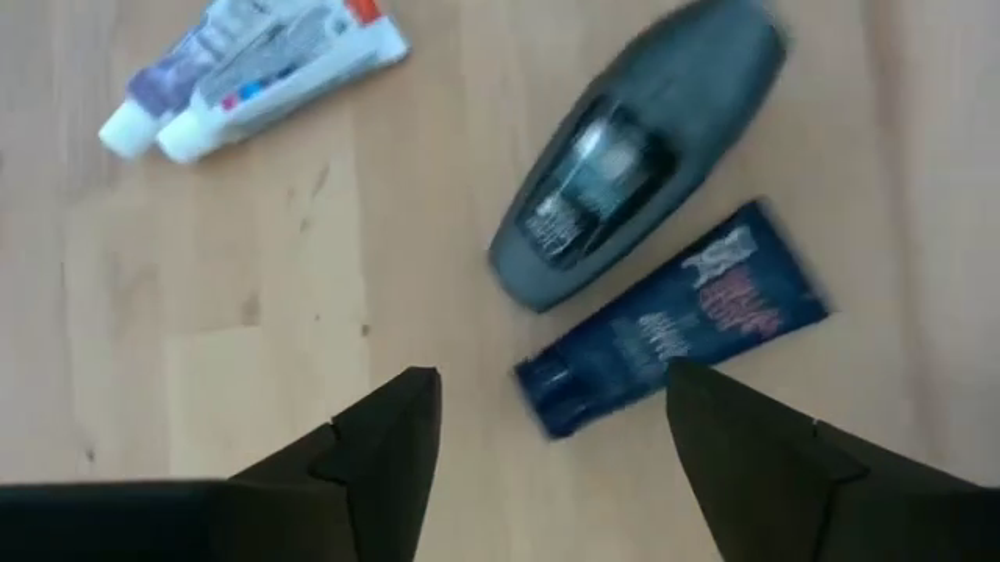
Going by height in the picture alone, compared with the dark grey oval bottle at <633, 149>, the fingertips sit lower.
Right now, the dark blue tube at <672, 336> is 8.0 cm from the gripper tips.
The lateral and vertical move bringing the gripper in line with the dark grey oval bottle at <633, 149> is 2.9 cm right and 4.2 cm up.
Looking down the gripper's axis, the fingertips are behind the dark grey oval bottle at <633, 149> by 6.3 cm.
